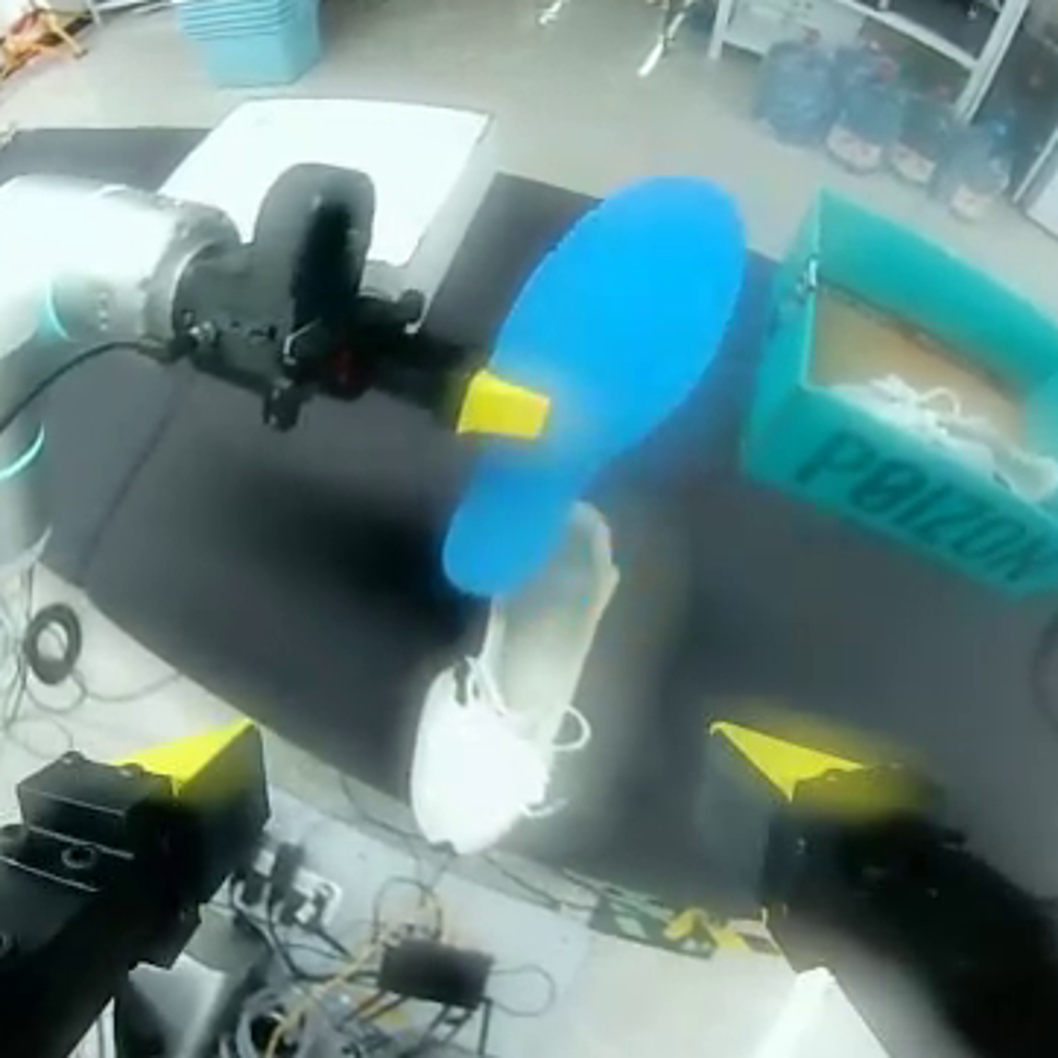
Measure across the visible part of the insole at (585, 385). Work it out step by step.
Physical span ≈ 8.3 cm
Opposite edges: (506, 316), (645, 437)
Span in pixels = √((645 − 506)² + (437 − 316)²) = 184 px
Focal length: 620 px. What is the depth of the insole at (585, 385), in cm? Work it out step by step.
Distance from the camera = focal length × physical span ÷ span in pixels = 620 × 8.3 ÷ 184 = 28.0 cm
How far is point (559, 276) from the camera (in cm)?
25.1
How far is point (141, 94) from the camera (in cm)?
219.0
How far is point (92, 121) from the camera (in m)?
2.16
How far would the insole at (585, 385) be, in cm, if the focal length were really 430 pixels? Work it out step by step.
Distance from the camera = focal length × physical span ÷ span in pixels = 430 × 8.3 ÷ 184 = 19.4 cm
